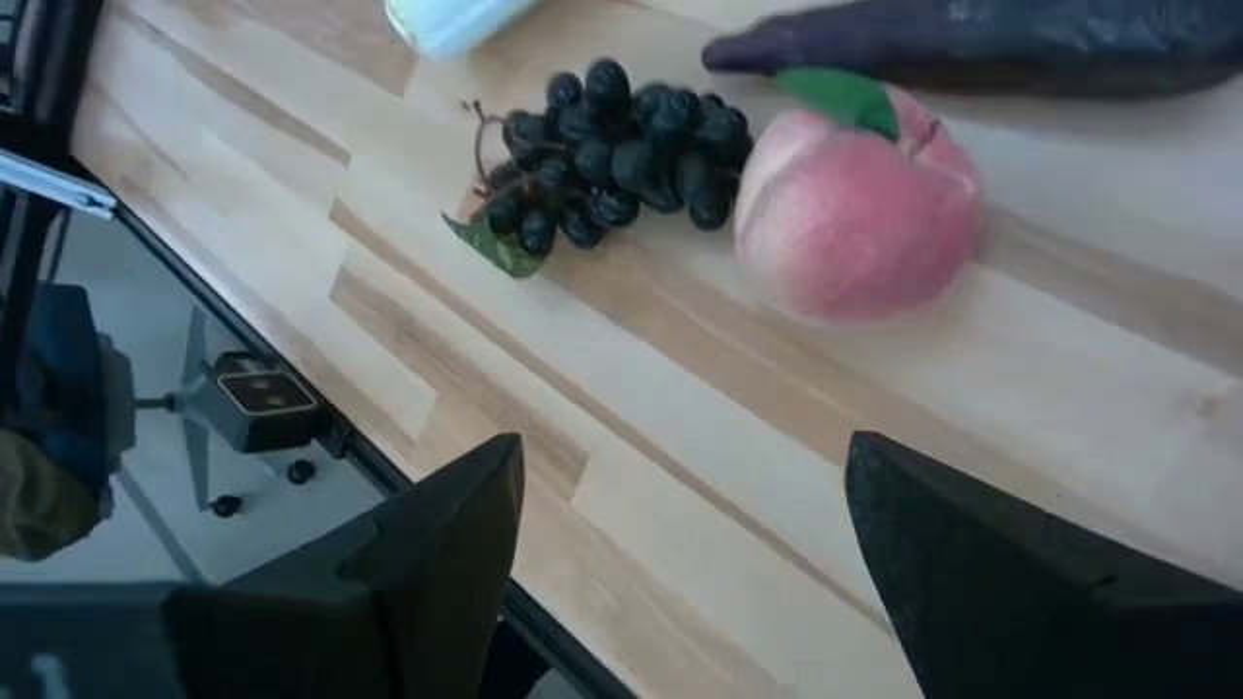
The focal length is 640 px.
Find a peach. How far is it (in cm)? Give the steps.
Position in the image: (861, 204)
Edge pixels: (735, 237), (979, 182)
Apparent span = √((979 - 735)² + (237 - 182)²) = 250 px
True span ≈ 7.6 cm
Distance = focal length · true span / apparent span = 640 · 7.6 / 250 = 19.5 cm
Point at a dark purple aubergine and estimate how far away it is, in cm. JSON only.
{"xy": [1111, 49], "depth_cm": 17.9}
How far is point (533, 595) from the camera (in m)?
0.322
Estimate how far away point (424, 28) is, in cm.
30.6
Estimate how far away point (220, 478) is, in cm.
251.3
